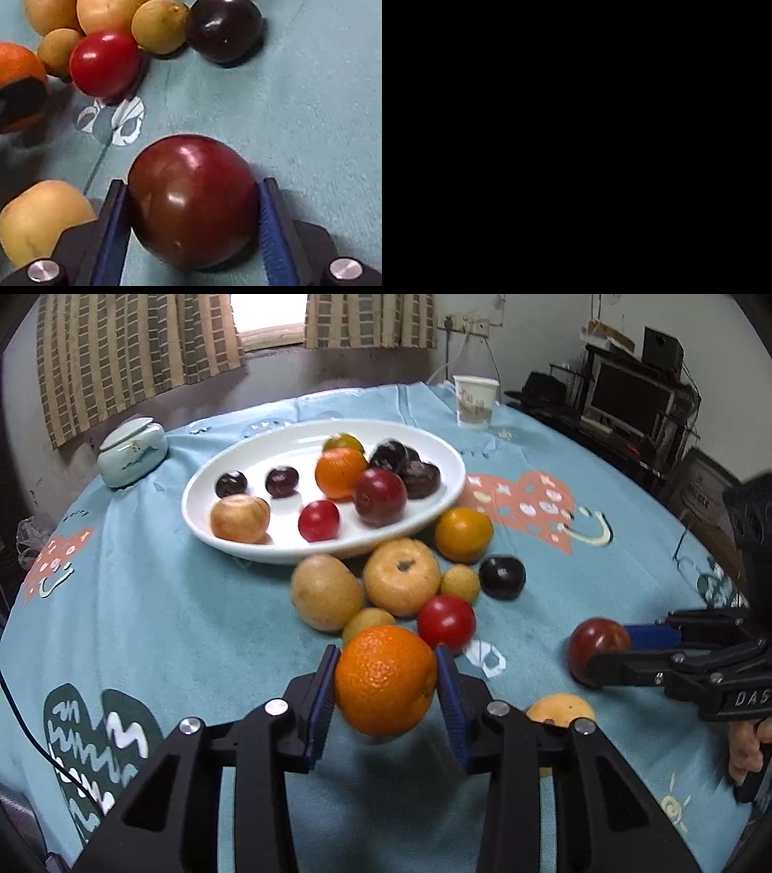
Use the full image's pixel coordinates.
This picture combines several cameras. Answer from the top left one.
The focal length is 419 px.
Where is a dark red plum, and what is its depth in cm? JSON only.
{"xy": [194, 211], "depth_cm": 10.6}
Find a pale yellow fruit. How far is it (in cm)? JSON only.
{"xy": [43, 220], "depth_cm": 12.7}
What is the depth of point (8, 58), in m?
0.176
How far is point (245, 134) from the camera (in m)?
0.149
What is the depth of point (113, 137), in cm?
17.9
